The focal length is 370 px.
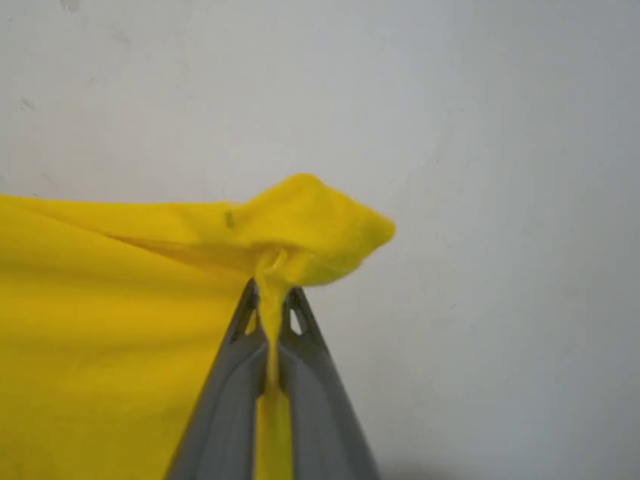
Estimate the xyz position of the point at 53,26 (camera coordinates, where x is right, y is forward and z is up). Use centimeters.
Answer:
(-24.6, 31.0, 19.8)

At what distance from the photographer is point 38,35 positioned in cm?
31.0

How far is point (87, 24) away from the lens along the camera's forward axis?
1.030 ft

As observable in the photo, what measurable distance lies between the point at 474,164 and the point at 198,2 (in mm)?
298

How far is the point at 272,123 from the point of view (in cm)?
35.1

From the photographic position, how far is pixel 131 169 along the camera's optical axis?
35.0cm

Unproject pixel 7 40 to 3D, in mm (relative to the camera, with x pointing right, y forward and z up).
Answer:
(-292, 307, 188)

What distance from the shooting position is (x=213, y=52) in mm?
332

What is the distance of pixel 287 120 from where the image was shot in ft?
1.154

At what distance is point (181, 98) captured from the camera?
0.340 meters

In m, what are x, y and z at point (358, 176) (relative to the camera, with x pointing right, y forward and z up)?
(0.037, 0.371, 0.062)

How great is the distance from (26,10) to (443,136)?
1.330ft

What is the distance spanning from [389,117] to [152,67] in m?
0.228

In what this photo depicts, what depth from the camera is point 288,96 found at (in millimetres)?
347

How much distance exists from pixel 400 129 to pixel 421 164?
40 millimetres

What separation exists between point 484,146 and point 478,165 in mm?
19

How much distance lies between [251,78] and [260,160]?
76mm

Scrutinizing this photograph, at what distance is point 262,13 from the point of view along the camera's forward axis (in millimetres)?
327
